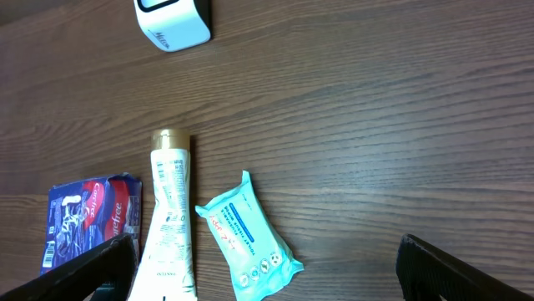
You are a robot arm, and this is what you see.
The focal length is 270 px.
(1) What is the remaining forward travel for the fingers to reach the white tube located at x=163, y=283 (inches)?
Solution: 5.7 in
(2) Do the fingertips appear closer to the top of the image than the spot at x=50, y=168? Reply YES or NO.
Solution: NO
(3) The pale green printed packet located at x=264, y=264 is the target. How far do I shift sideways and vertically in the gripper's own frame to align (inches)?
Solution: left by 0.1 in and down by 6.0 in
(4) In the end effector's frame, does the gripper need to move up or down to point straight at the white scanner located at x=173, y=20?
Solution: up
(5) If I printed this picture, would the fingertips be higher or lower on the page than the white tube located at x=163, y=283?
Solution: higher
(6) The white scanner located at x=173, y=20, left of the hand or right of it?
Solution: left
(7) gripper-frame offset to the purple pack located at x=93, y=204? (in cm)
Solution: left by 21.0 cm, down by 12.6 cm and forward by 19.7 cm
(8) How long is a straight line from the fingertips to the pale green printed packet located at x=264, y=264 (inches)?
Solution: 8.0 in
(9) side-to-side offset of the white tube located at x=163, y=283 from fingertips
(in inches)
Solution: left by 4.6 in
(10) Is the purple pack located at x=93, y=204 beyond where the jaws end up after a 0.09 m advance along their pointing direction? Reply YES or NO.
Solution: YES
